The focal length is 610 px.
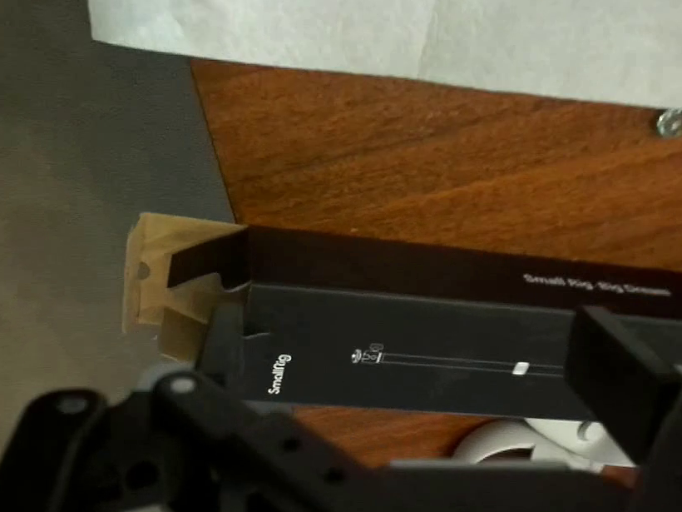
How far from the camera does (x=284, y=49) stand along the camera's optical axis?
31.7 centimetres

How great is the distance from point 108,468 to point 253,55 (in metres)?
0.254

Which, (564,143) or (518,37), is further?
(564,143)

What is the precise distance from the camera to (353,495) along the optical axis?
0.080 m

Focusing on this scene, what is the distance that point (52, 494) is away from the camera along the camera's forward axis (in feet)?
0.270

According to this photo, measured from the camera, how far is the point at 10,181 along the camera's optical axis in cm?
107.2

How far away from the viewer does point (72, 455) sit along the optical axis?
0.091 meters

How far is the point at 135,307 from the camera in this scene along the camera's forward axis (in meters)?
0.363

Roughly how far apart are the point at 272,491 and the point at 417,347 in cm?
27.8

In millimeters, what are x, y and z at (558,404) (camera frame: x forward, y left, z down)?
(397, -136, 94)

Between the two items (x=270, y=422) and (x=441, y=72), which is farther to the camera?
(x=441, y=72)

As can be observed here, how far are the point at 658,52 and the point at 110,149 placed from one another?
3.091 ft

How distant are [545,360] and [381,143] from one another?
16.2cm

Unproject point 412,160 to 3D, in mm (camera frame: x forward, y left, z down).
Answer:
(364, -42, -56)

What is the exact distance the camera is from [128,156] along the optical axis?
1095 mm

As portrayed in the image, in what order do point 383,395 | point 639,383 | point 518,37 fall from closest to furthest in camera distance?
point 639,383 < point 518,37 < point 383,395

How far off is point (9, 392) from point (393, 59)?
4.287 feet

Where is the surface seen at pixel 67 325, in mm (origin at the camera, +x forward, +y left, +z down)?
(1246, 578, 146)

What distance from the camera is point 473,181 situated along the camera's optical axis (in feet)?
1.240

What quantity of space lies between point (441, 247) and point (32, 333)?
1120 millimetres

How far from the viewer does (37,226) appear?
44.35 inches

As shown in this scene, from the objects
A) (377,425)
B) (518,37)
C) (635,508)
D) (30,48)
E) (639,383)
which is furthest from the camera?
(30,48)
